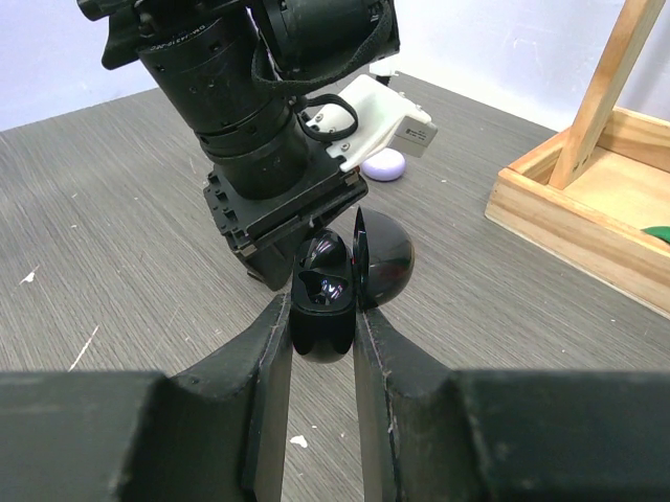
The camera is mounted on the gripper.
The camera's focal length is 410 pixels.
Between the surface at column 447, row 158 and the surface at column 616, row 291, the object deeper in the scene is the surface at column 447, row 158.
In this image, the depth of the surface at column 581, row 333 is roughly 31.2 cm.
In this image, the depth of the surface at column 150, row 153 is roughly 50.4 cm.
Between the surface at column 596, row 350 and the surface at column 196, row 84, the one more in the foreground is the surface at column 196, row 84.
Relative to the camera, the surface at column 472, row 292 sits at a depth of 34.2 cm.
